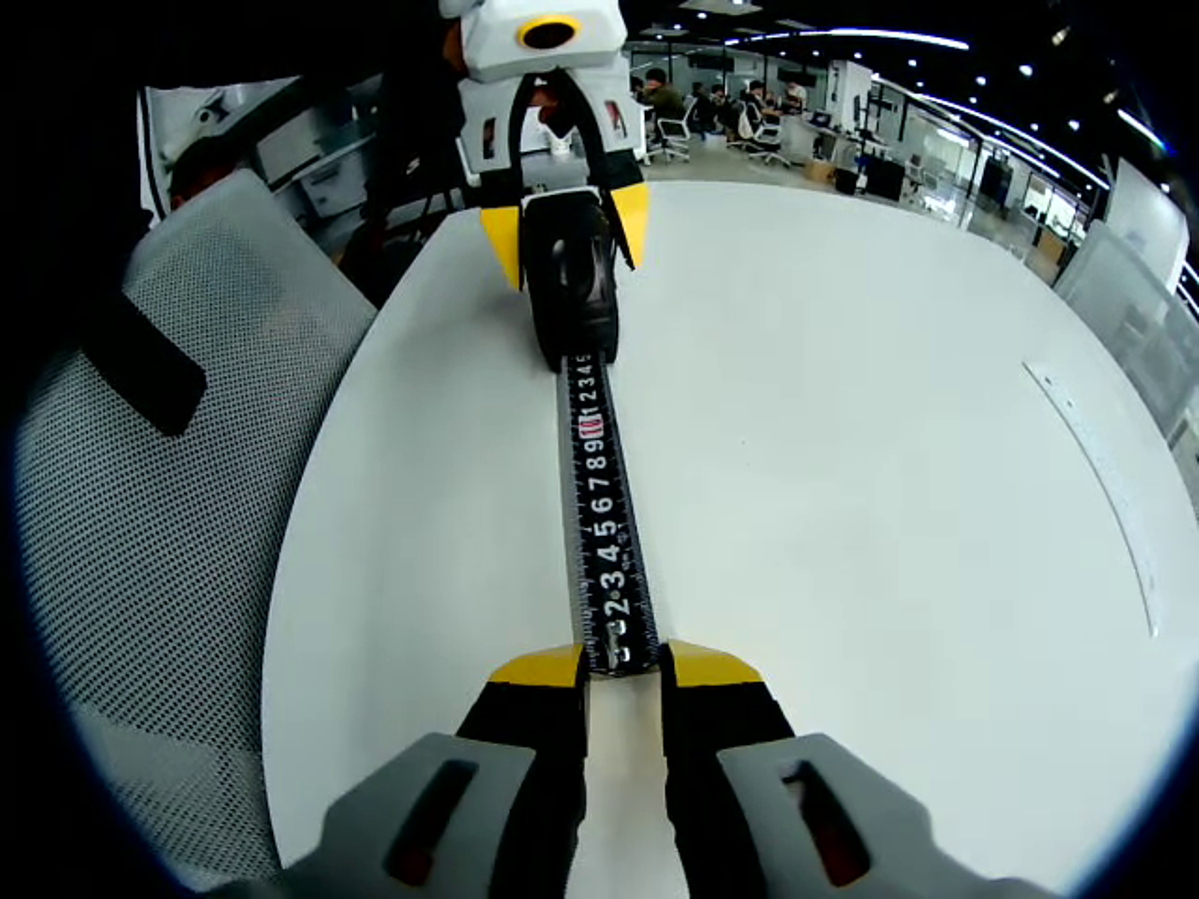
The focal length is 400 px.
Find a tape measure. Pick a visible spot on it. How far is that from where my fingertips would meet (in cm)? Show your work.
Where the fingertips would meet: pixel (624, 641), depth ≈ 12.5 cm
Tape measure: pixel (613, 607), depth ≈ 11.9 cm
Ahead = object depth - fingertip depth = 11.9 - 12.5 = -0.6 cm
Right of the fingertips ≈ -0.4 cm
Down from the fingertips ≈ -1.5 cm
Straight-line distance = sqrt(ahead^2 + right^2 + down^2) = sqrt((-0.6)^2 + (-0.4)^2 + (-1.5)^2) = 1.7 cm
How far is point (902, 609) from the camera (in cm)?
12.3
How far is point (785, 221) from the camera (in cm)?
36.5
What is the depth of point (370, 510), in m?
0.166
